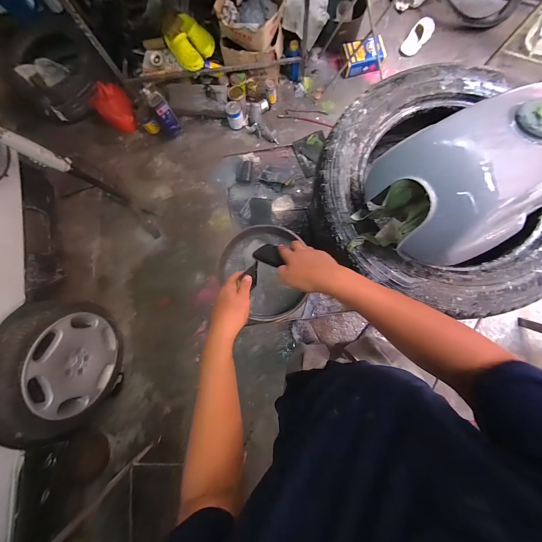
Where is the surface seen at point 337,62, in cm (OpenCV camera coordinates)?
(45.3, -141.9, 160.3)

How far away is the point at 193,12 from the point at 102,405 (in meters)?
2.547

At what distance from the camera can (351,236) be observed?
1.862ft

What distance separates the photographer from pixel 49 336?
110.6cm

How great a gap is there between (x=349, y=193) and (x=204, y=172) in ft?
4.409

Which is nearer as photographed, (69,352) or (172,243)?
(69,352)

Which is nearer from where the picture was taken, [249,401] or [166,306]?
[249,401]

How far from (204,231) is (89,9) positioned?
158.5 centimetres

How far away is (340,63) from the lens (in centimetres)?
162.3

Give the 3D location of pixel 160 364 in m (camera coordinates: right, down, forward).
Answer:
(-0.722, 0.612, 1.539)

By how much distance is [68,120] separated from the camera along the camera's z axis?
5.379 feet

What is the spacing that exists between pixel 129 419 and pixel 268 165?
1676mm

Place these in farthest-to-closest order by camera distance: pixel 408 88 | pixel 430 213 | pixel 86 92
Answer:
pixel 86 92
pixel 408 88
pixel 430 213

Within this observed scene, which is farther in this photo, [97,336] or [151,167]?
[151,167]

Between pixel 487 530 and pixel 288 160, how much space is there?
35.33 inches

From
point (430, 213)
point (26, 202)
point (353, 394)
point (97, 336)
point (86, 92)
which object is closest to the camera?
point (353, 394)

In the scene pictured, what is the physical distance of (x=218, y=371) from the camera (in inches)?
14.96

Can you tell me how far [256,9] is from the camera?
1274 millimetres

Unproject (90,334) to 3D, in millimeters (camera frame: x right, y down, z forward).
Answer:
(-1005, 355, 1313)

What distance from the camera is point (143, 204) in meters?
1.600

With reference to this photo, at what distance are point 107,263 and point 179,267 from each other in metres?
0.508

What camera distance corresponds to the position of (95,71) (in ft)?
5.128

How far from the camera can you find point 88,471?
4.878 feet
